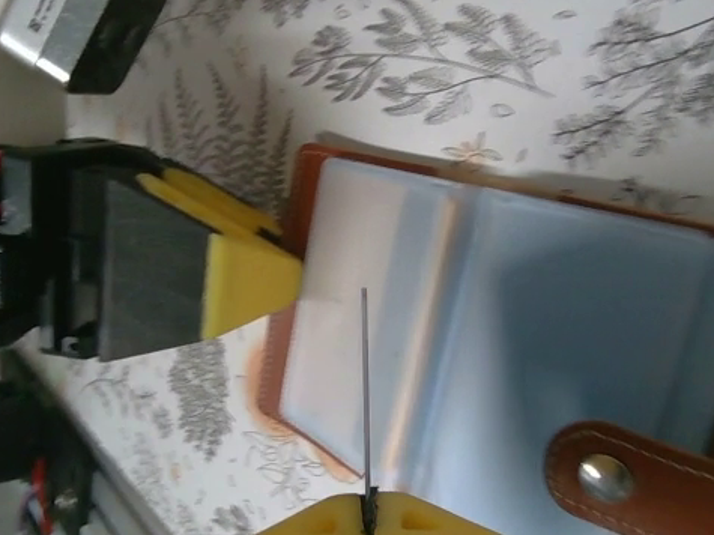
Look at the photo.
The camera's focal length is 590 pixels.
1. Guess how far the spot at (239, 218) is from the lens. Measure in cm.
approx. 21.3 cm
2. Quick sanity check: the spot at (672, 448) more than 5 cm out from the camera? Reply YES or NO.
YES
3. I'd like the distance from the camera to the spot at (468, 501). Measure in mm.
approx. 158 mm
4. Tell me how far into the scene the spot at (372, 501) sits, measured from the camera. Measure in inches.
approx. 3.3 in
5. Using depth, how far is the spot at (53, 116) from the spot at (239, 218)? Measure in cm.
approx. 7.1 cm
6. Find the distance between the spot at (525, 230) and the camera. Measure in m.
approx. 0.147 m
